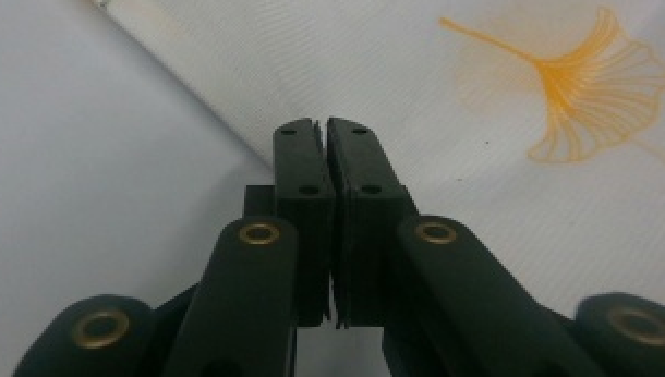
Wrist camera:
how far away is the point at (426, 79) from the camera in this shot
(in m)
About 0.131 m.
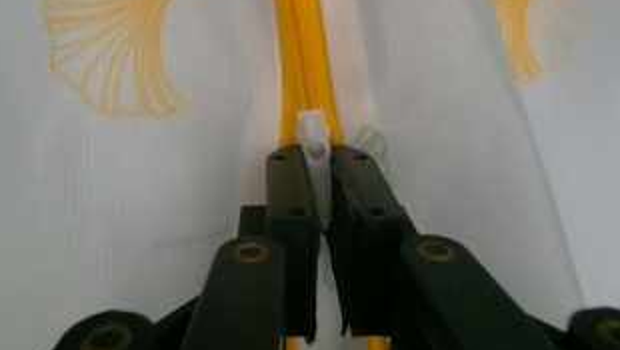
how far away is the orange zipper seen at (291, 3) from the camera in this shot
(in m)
About 0.113 m.
